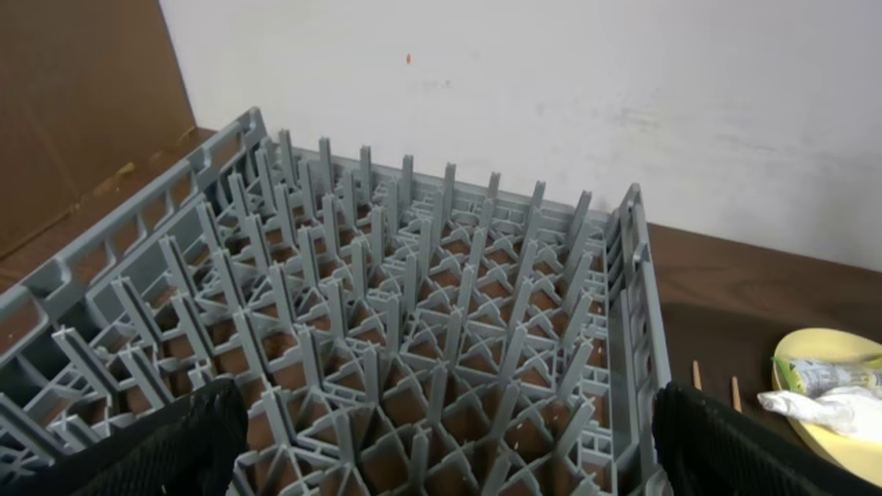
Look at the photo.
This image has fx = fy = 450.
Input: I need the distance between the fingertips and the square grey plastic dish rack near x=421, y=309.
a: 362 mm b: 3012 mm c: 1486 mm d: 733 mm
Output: a
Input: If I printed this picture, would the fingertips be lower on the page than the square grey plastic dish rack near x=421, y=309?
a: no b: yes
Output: b
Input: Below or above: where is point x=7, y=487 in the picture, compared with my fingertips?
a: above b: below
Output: b
